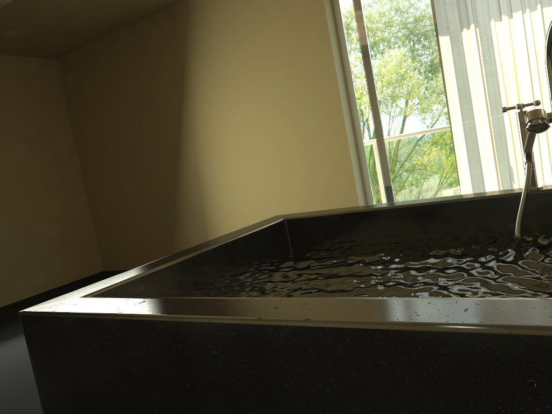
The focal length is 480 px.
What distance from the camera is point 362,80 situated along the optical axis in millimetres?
4008

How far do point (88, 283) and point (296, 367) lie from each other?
204 inches

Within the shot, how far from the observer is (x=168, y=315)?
0.79 meters

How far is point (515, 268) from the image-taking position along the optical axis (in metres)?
1.05

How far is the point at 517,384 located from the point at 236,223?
431cm

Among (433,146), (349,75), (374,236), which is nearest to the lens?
(374,236)

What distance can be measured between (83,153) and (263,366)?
571cm

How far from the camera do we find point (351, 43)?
13.1 ft

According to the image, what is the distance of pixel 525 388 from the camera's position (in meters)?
0.51

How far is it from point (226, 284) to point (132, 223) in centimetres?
444

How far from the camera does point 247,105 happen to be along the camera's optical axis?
446cm

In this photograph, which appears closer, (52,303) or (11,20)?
(52,303)

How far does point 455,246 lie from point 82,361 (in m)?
0.99

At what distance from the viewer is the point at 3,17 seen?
14.0ft

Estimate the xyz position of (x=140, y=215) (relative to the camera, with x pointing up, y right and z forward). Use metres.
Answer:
(-0.18, -1.56, 5.49)

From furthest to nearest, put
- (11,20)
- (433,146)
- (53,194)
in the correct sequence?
(53,194) → (11,20) → (433,146)

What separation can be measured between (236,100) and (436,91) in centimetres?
181

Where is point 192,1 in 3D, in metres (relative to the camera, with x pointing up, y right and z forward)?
(1.91, -0.81, 4.59)

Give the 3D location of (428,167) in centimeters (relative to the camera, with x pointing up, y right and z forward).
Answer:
(26, 122, 384)

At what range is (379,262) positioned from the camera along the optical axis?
1.34 meters

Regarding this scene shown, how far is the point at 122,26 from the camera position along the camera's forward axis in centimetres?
508

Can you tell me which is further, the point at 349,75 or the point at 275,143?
the point at 275,143

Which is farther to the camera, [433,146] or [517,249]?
[433,146]
